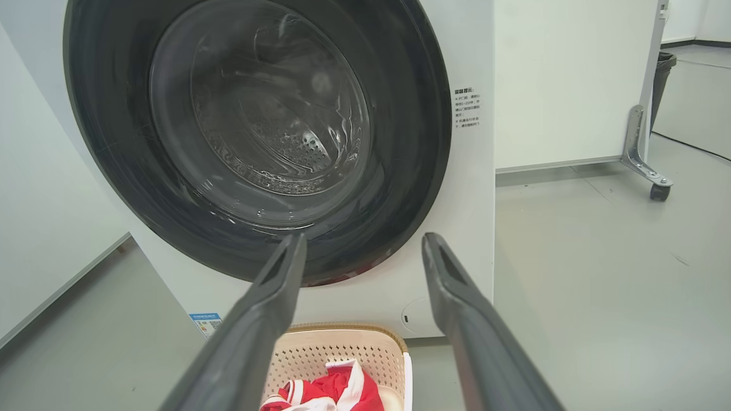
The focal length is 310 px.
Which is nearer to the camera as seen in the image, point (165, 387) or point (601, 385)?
point (601, 385)

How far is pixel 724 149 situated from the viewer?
3.441 feet

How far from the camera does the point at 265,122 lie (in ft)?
1.595

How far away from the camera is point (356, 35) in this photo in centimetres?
36.9

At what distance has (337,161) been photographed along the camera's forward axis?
19.25 inches

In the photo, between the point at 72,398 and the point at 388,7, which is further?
the point at 72,398

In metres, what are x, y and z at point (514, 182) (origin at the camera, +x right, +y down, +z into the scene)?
(0.572, -0.089, 1.186)

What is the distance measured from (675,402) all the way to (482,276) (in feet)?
1.163

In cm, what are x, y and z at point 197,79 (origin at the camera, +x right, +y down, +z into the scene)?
(-23.1, -17.2, 44.9)

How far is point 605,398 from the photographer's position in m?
0.454

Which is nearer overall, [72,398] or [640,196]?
[72,398]

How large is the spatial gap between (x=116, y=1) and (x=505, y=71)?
3.032ft

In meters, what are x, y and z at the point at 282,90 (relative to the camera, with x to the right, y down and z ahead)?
(-0.115, -0.160, 0.455)

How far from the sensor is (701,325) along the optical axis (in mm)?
524

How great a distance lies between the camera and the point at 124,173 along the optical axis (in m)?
0.468

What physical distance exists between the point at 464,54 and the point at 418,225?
0.220 metres

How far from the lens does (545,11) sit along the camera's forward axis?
2.848 feet

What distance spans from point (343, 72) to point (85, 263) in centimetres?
131.0

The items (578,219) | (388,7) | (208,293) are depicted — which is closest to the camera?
(388,7)

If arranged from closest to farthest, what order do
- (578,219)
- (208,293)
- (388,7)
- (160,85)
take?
1. (388,7)
2. (160,85)
3. (208,293)
4. (578,219)

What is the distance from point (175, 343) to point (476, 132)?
873 mm

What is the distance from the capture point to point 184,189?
0.502 meters

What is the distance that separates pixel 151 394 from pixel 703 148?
1916 mm
